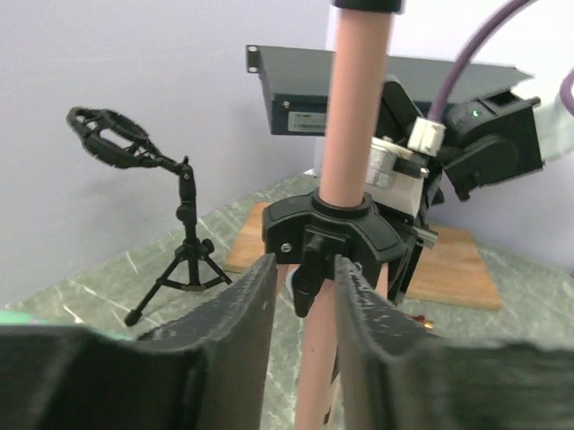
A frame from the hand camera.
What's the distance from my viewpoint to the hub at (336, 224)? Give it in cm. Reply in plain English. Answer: Measured from the camera, the hub at (336, 224) is 15.5 cm away.
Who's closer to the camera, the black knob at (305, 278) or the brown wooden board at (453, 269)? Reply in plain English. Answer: Looking at the black knob at (305, 278) and the brown wooden board at (453, 269), what sits nearer the lens is the black knob.
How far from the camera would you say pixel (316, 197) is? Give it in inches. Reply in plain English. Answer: Pixel (316, 197) is at a depth of 6.4 in.
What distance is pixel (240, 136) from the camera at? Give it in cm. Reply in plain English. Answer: The estimated depth of pixel (240, 136) from the camera is 78.2 cm.
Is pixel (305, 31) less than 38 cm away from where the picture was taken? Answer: No.
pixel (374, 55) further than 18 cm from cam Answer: No.
